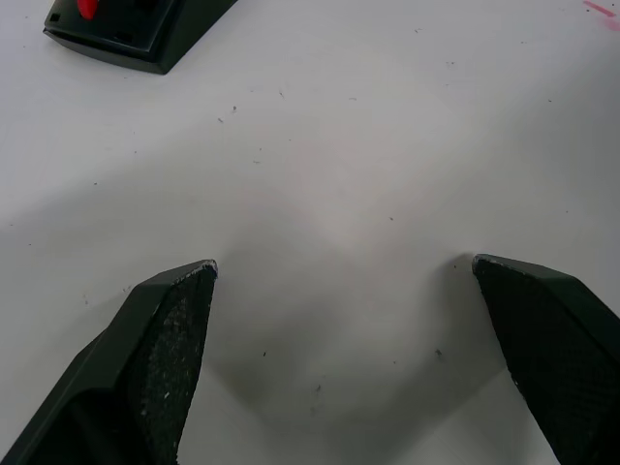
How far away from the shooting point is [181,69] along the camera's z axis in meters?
0.152

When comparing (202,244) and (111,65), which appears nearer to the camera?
(202,244)

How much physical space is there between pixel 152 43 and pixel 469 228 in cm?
12.8

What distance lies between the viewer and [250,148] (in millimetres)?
126

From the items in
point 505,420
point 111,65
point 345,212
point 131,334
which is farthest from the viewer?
point 111,65

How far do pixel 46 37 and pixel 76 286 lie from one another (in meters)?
0.133

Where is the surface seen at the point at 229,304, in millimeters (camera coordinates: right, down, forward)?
(-22, 19, 101)

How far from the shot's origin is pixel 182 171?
12.3cm

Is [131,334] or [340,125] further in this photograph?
[340,125]

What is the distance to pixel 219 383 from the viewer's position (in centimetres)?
9.5

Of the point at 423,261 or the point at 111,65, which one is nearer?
the point at 423,261

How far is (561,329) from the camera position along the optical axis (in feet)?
0.224

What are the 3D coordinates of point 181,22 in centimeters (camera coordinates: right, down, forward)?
(-5.1, -8.2, 14.6)

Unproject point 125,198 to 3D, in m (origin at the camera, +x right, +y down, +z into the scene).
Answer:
(-0.059, -0.011, 0.120)

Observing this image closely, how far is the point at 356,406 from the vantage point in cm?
9.2

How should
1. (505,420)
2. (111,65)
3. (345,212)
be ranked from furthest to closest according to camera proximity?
(111,65) → (345,212) → (505,420)

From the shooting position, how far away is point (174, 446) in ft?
0.230

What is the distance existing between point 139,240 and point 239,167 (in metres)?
0.038

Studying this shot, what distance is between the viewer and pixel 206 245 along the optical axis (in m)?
0.110

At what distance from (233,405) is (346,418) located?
0.090 ft

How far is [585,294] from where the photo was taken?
70 millimetres

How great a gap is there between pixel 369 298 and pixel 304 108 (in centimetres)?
7.1

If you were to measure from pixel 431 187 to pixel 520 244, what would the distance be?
1.16 inches
